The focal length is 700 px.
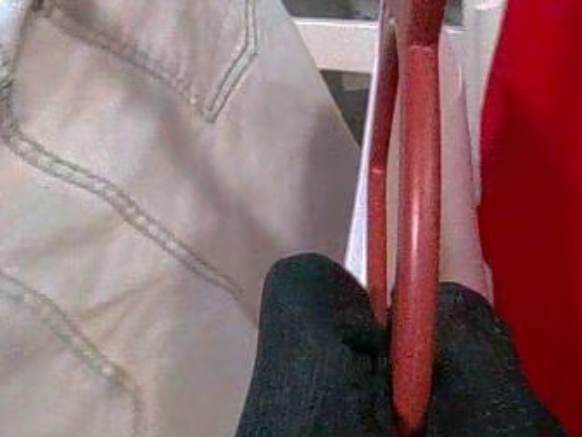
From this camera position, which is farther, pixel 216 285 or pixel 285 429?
pixel 216 285

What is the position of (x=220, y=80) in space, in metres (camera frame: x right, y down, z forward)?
(-0.039, -0.075, 0.391)

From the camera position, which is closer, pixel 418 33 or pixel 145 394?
pixel 418 33

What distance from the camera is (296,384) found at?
6.7 cm

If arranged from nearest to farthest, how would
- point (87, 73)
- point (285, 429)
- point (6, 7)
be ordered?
point (285, 429)
point (6, 7)
point (87, 73)

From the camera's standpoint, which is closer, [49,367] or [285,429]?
[285,429]

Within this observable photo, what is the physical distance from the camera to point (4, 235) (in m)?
0.277

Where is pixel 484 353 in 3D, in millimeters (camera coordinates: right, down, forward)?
(20, 14, 72)

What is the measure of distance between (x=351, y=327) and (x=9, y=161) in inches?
9.53

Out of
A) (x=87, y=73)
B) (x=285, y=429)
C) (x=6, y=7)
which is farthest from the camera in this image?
(x=87, y=73)

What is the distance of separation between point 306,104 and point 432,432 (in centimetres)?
40.0

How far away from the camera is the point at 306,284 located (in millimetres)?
84

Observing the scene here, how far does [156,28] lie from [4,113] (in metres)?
0.098

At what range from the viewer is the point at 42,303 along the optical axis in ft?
0.945

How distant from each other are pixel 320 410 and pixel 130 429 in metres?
0.276

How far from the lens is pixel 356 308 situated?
0.079 m

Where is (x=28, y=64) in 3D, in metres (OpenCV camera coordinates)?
(-0.106, -0.062, 0.291)

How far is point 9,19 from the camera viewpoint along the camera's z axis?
0.238 metres

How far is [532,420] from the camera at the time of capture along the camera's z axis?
6.4 centimetres

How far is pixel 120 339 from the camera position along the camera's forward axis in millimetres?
319

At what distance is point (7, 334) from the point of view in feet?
0.900

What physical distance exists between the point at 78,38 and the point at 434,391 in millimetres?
284

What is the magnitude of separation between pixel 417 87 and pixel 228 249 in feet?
1.054
